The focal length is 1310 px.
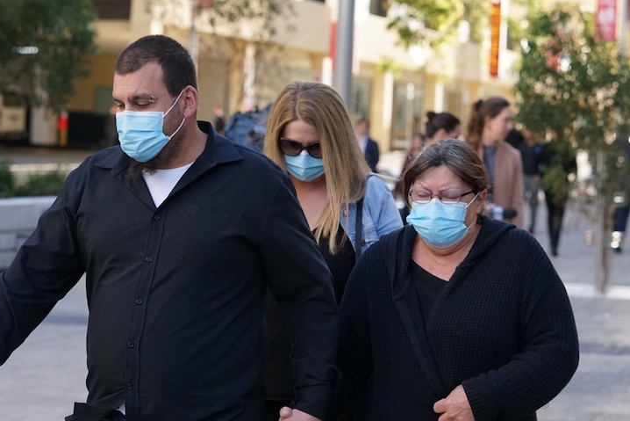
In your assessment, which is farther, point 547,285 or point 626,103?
point 626,103

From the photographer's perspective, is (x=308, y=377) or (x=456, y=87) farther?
(x=456, y=87)

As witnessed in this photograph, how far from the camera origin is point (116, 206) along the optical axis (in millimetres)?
3574

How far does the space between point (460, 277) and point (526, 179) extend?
1644 centimetres

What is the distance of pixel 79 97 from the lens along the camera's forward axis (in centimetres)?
5229

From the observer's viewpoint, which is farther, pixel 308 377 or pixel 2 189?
pixel 2 189

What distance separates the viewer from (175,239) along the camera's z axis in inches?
137

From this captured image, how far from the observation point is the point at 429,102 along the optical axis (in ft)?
202

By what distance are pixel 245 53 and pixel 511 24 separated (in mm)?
13673

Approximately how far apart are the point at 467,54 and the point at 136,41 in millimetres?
58023

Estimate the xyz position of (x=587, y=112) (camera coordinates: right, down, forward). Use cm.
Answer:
(285, -103, 1376)

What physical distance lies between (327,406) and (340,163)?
51.0 inches

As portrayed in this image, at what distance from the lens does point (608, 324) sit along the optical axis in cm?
1189

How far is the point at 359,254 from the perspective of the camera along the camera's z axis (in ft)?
15.6

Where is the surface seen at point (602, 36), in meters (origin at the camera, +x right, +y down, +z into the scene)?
(3.18, -1.92, 14.53)

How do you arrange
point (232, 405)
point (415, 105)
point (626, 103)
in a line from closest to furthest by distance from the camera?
point (232, 405)
point (626, 103)
point (415, 105)

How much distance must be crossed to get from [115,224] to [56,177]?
12.7 meters

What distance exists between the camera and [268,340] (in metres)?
4.18

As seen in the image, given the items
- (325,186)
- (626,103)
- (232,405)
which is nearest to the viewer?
(232,405)

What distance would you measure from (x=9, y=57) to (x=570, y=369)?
1566 centimetres

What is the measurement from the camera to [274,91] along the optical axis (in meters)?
41.2

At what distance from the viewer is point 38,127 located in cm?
5329

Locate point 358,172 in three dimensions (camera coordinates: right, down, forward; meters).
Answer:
(0.16, -0.14, 4.78)
